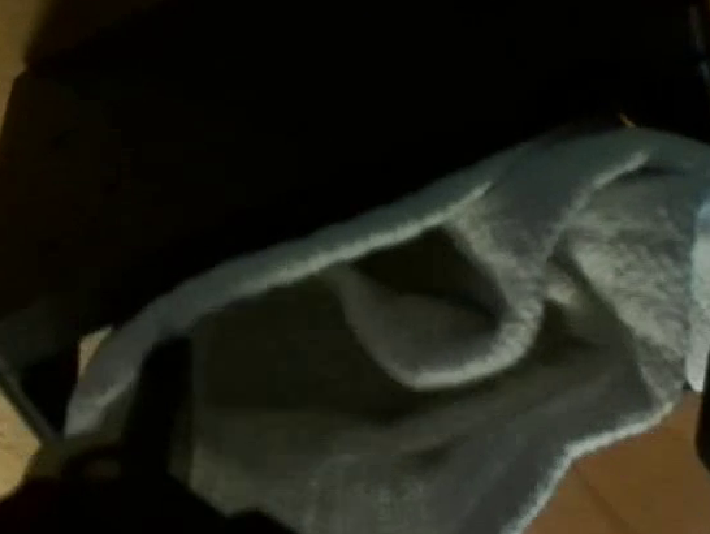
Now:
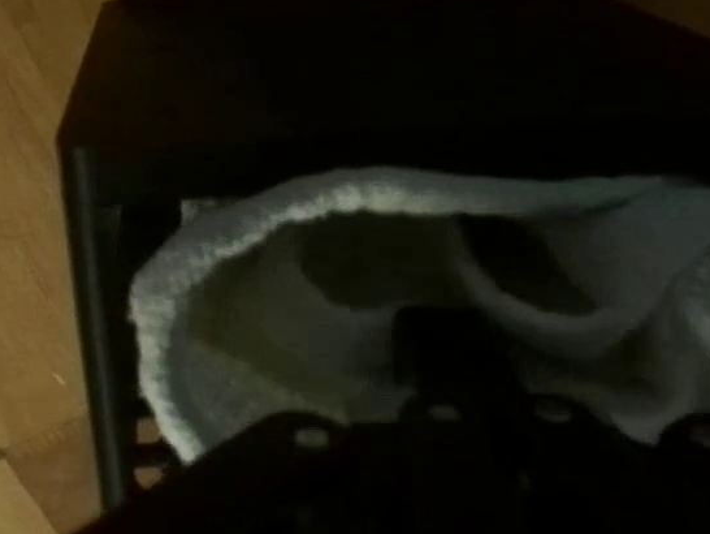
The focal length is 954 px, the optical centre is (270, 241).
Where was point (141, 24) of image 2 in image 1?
[43, 103]
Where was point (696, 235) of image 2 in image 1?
[573, 201]
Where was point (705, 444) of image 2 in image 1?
on the gripper
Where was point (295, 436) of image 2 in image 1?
on the gripper
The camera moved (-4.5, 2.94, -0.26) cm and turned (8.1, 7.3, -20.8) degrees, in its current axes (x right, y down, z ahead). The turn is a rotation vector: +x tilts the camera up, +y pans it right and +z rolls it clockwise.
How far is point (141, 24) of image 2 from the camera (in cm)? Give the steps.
Match in image 1: (43, 103)
Lens distortion: small
Without the rotation = (43, 103) rotated by (-8.1, -7.3, 20.8) degrees = (-41, 139)
Shift in x = -41 - 141 = -182 px
Pixels from centre = -41 - 270 = -311 px
Depth = (focal length * move right - pixels from centre * move ahead) / shift = (954 * (-4.5) - (-311) * (-0.26)) / (-182) = (-4293 - 80.86) / (-182) = -4373.86 / (-182) = 24.0 cm
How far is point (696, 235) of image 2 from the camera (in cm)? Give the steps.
Match in image 1: (573, 201)
Lens distortion: small
Without the rotation = (573, 201) rotated by (-8.1, -7.3, 20.8) degrees = (419, 419)
Shift in x = 419 - 696 = -277 px
Pixels from centre = 419 - 270 = 149 px
Depth = (focal length * move right - pixels from centre * move ahead) / shift = (954 * (-4.5) - 149 * (-0.26)) / (-277) = (-4293 - (-38.74)) / (-277) = -4254.26 / (-277) = 15.4 cm
